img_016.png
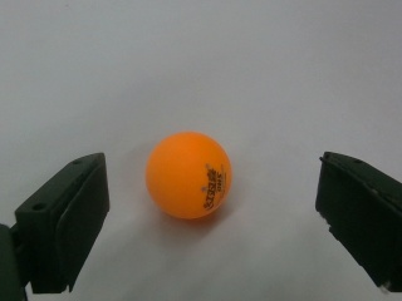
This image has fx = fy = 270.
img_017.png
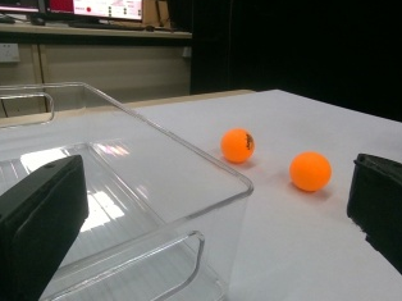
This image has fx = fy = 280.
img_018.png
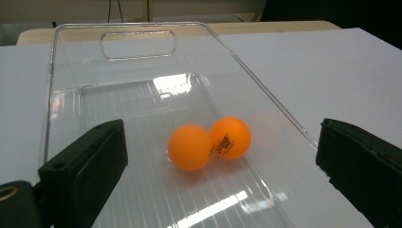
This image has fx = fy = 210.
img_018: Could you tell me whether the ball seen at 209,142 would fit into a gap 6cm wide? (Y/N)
Y
